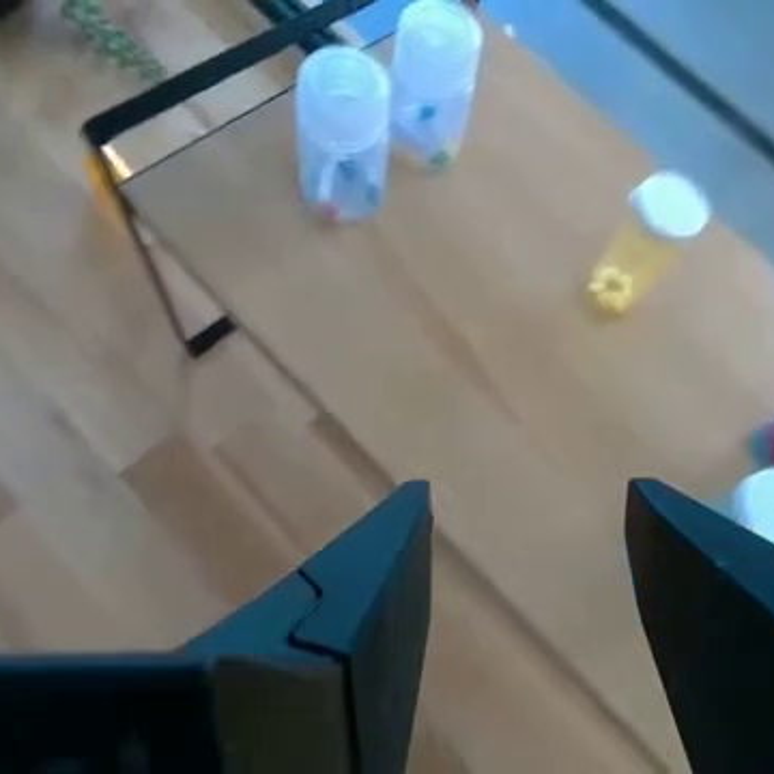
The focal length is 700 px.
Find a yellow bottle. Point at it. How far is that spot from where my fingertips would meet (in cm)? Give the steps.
Where the fingertips would meet: pixel (541, 507), depth ≈ 10.9 cm
Yellow bottle: pixel (667, 205), depth ≈ 24.1 cm
Ahead = object depth - fingertip depth = 24.1 - 10.9 = 13.2 cm
Right of the fingertips ≈ 5.7 cm
Down from the fingertips ≈ -8.2 cm
Total distance = √(ahead² + right² + down²) = √(13.2² + 5.7² + (-8.2)²) = 16.6 cm
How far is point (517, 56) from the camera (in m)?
0.34
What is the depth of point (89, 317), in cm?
40.4
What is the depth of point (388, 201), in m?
0.30
